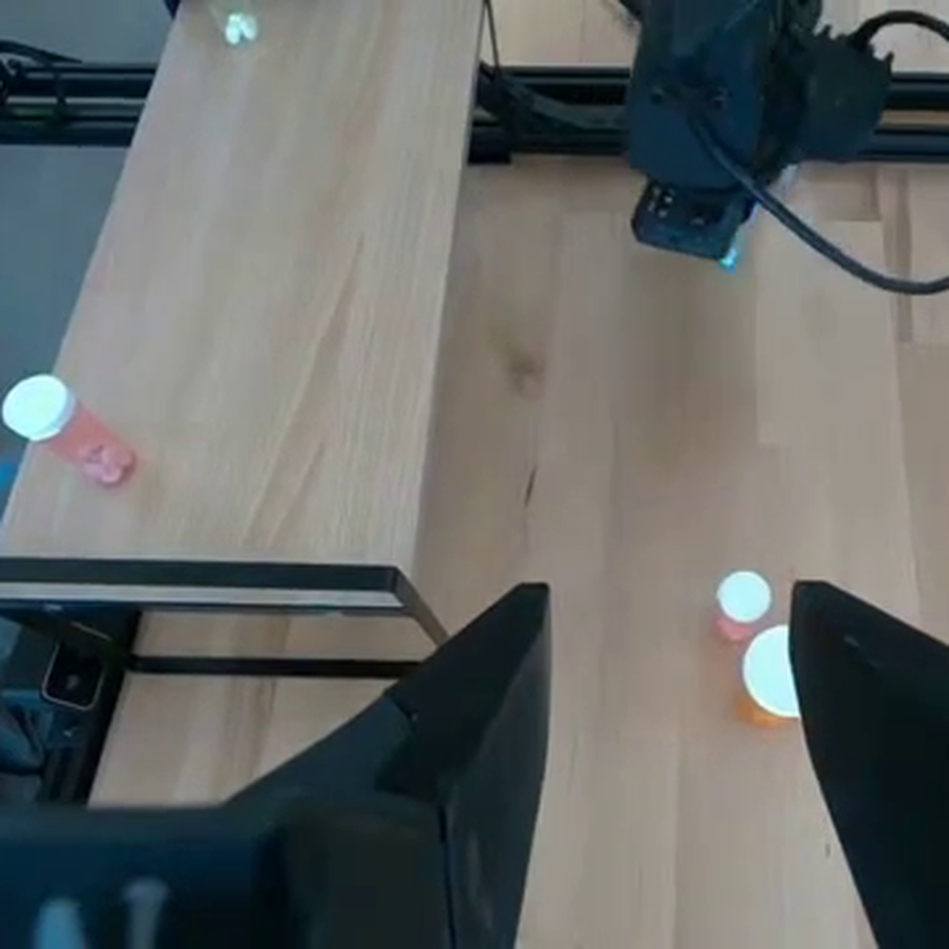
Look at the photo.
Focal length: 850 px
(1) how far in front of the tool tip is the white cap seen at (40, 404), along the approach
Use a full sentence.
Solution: Looking down the gripper's axis, the fingertips are behind the white cap seen at (40, 404) by 24.2 centimeters.
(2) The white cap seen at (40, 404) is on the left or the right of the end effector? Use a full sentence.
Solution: To line up with the white cap seen at (40, 404), the gripper must shift left.
